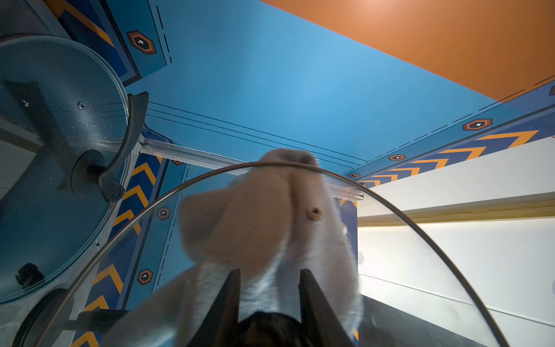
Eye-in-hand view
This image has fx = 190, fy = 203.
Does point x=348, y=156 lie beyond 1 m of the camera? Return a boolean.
False
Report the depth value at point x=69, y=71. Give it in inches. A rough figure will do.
That's 10 in.
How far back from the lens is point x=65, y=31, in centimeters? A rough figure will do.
It's roughly 34 cm from the lens.
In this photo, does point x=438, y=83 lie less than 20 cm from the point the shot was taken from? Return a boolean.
False
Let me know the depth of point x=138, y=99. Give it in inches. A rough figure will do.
About 10 in from the camera.
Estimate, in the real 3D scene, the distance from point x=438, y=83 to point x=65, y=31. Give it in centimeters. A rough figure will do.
Roughly 65 cm in a straight line.
